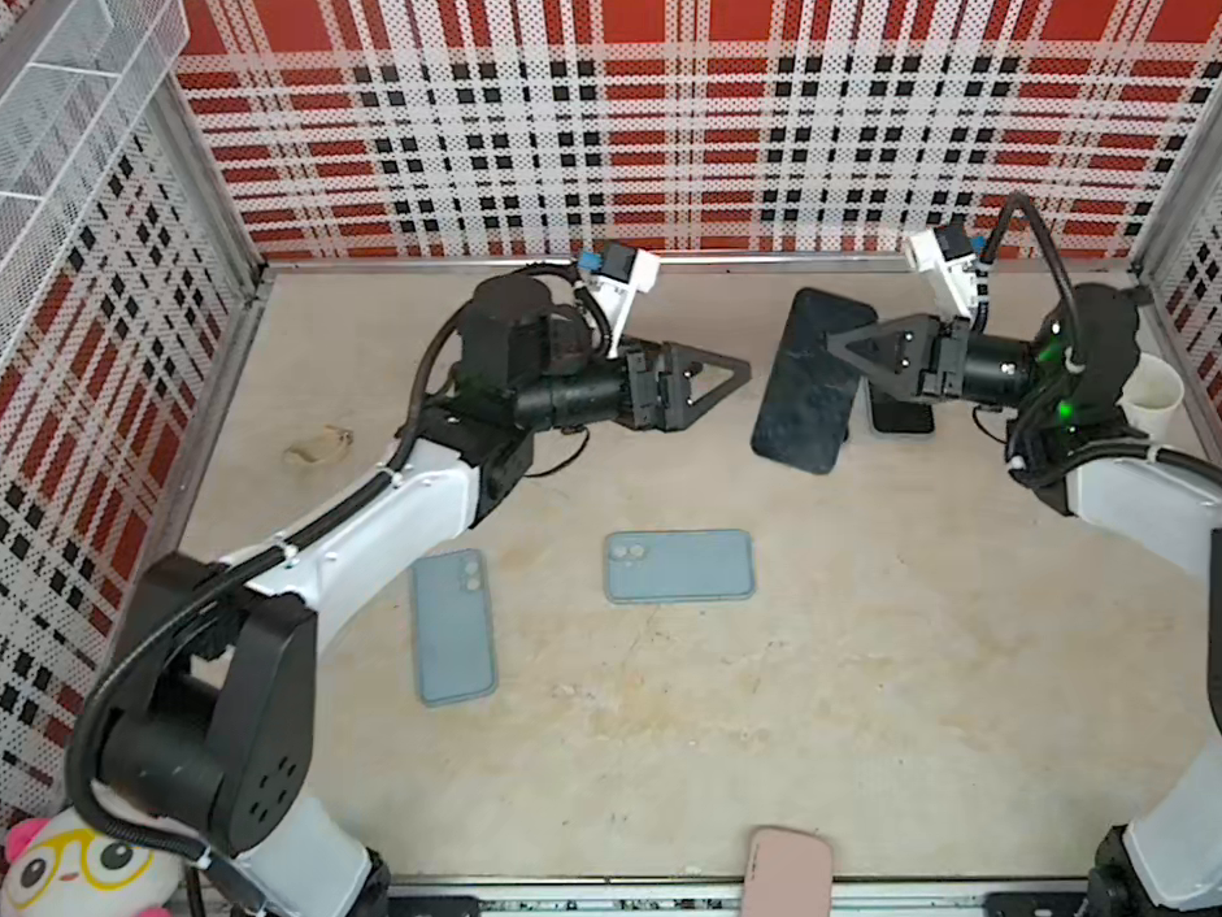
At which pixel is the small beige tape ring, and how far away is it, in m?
(331, 450), 1.041 m
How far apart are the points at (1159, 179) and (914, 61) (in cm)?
37.0
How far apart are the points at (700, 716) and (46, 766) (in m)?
0.603
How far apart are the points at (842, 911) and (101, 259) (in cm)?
92.2
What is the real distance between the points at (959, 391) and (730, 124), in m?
0.529
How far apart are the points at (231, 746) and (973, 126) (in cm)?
100.4
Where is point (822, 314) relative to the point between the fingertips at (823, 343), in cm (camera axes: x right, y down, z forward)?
-0.1, -2.4, 0.3
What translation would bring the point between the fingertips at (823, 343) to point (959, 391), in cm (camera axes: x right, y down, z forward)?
9.2, 3.7, -5.9
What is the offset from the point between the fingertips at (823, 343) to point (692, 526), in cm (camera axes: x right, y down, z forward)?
-10.1, 18.7, 20.3
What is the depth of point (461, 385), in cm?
68.7
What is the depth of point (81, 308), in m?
0.934
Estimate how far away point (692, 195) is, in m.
1.227
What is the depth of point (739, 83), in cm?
108.6
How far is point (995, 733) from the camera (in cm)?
86.2
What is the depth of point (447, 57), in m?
1.050
